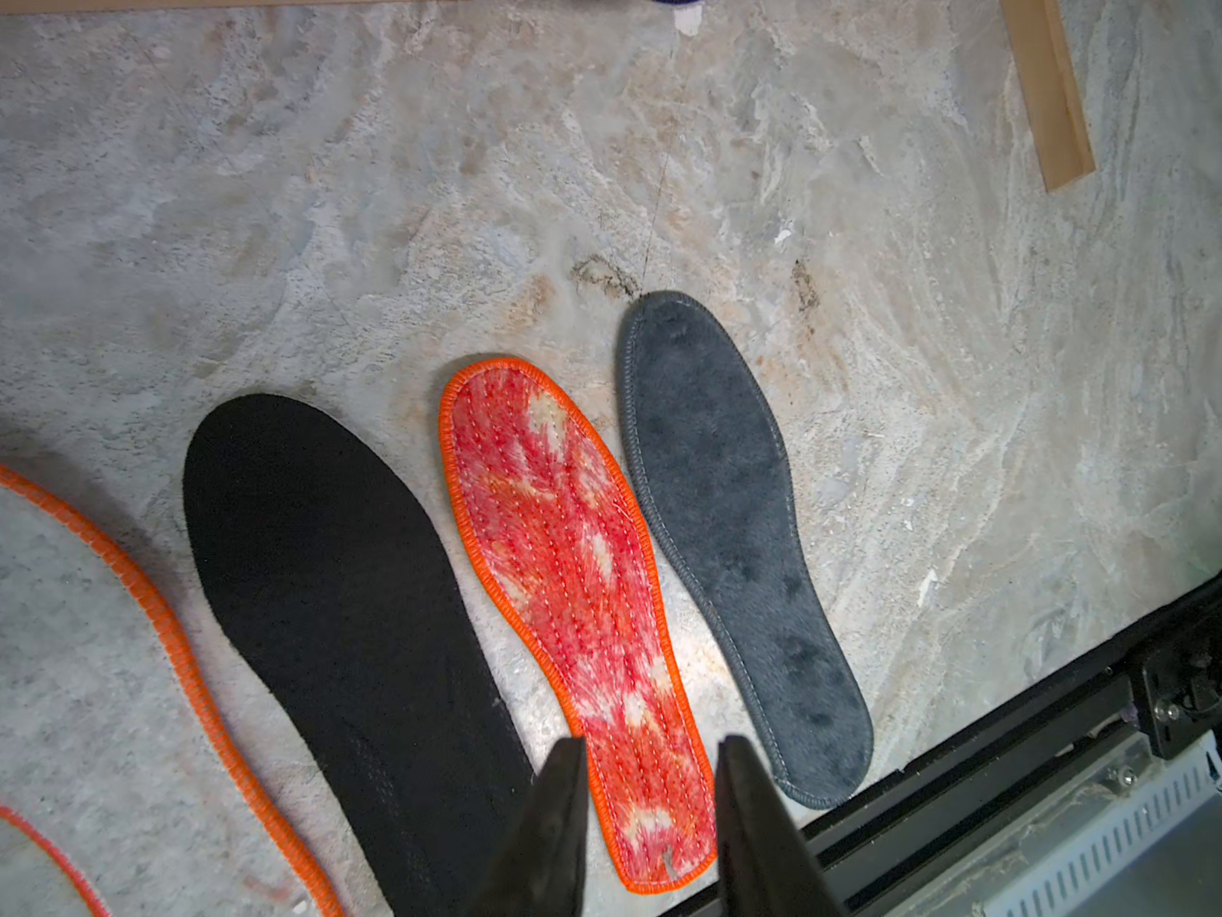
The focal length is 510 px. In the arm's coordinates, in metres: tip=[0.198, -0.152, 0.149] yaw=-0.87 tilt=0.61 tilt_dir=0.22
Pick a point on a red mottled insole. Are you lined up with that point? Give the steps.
Red mottled insole: at (575, 572)
Spot straight below the gripper: (551, 612)
Offset right in the image ≈ 0.010 m
Offset up in the image ≈ 0.015 m
Image right, in the arm's axes = (cos(yaw), sin(yaw)) = (cos(-0.87), sin(-0.87)) = (0.645, -0.764)
Image up, in the arm's axes = (-sin(yaw), cos(yaw)) = (0.764, 0.645)
Move = offset right · image right + offset up · image up = 0.010 · (0.645, -0.764) + 0.015 · (0.764, 0.645) = (0.018, 0.002) m
Goal = tip + move = (0.198, -0.152) + (0.018, 0.002) = (0.216, -0.150) m
Length of the move = √(0.018² + 0.002²) = 0.018 m
Lined up (within 0.02 m)? 0.018 < 0.02, so yes
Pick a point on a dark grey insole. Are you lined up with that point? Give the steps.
Dark grey insole: at (724, 518)
Spot straight below the gripper: (551, 612)
Offset right in the image ≈ 0.084 m
Offset up in the image ≈ 0.038 m
Image right, in the arm's axes = (cos(yaw), sin(yaw)) = (cos(-0.87), sin(-0.87)) = (0.645, -0.764)
Image up, in the arm's axes = (-sin(yaw), cos(yaw)) = (0.764, 0.645)
Move = offset right · image right + offset up · image up = 0.084 · (0.645, -0.764) + 0.038 · (0.764, 0.645) = (0.083, -0.040) m
Goal = tip + move = (0.198, -0.152) + (0.083, -0.040) = (0.281, -0.192) m
Length of the move = √(0.083² + (-0.040)²) = 0.092 m
Lined up (within 0.02 m)? 0.092 ≥ 0.02, so no
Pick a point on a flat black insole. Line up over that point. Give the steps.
Flat black insole: at (337, 595)
Spot straight below the gripper: (551, 612)
Offset right in the image ≈ -0.083 m
Offset up in the image ≈ 0.011 m
Image right, in the arm's axes = (cos(yaw), sin(yaw)) = (cos(-0.87), sin(-0.87)) = (0.645, -0.764)
Image up, in the arm's axes = (-sin(yaw), cos(yaw)) = (0.764, 0.645)
Move = offset right · image right + offset up · image up = -0.083 · (0.645, -0.764) + 0.011 · (0.764, 0.645) = (-0.045, 0.071) m
Goal = tip + move = (0.198, -0.152) + (-0.045, 0.071) = (0.153, -0.081) m
Length of the move = √((-0.045)² + 0.071²) = 0.084 m
Lined up before the move (within 0.02 m)? 0.084 ≥ 0.02, so no
